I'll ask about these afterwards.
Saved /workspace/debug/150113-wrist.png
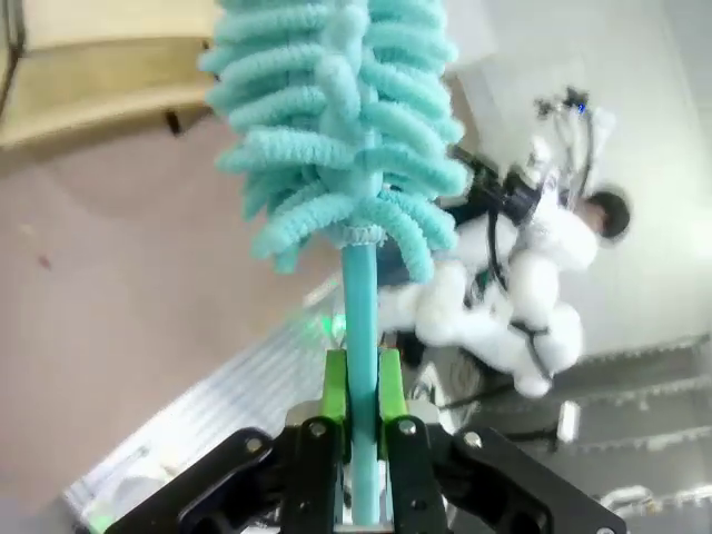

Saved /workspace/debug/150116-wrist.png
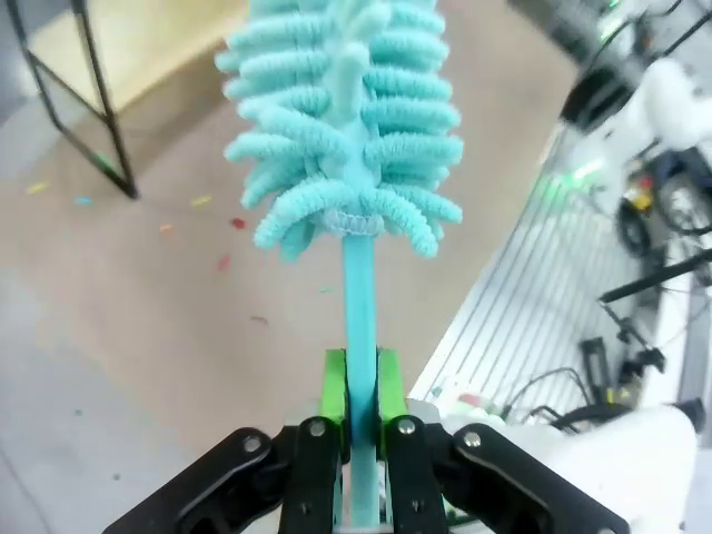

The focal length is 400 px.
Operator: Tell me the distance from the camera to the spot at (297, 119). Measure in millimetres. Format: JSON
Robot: {"result_mm": 93}
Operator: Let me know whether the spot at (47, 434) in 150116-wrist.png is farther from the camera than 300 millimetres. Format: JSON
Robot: {"result": true}
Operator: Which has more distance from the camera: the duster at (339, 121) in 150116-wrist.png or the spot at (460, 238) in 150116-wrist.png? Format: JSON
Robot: {"result": "spot at (460, 238) in 150116-wrist.png"}
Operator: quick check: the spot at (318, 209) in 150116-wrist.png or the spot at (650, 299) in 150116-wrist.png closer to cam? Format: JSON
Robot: {"result": "spot at (318, 209) in 150116-wrist.png"}
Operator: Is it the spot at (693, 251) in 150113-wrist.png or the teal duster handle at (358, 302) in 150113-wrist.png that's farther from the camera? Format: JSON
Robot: {"result": "spot at (693, 251) in 150113-wrist.png"}
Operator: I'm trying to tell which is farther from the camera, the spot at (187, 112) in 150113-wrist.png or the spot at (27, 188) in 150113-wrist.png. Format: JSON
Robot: {"result": "spot at (187, 112) in 150113-wrist.png"}
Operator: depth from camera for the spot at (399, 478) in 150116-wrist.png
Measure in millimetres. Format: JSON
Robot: {"result_mm": 86}
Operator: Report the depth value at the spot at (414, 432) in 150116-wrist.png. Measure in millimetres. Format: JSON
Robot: {"result_mm": 103}
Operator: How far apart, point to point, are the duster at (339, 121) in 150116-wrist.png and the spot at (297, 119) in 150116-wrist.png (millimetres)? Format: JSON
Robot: {"result_mm": 11}
